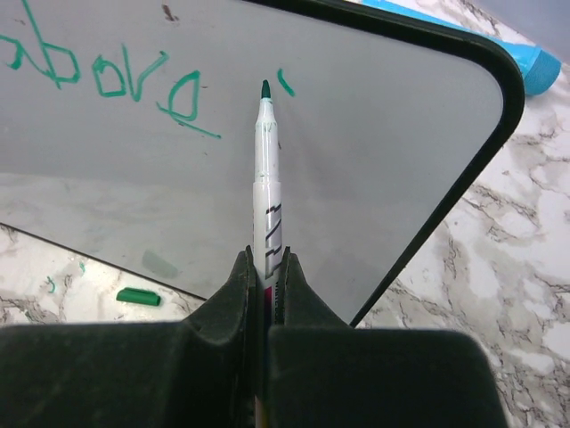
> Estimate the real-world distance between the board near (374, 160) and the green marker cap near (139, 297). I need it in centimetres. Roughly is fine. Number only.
29
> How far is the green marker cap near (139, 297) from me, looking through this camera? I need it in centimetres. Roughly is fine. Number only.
35
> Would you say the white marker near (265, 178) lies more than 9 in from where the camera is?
No
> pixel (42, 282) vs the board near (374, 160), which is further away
pixel (42, 282)
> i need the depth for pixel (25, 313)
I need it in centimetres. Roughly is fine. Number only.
36
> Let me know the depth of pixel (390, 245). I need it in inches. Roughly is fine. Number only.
7
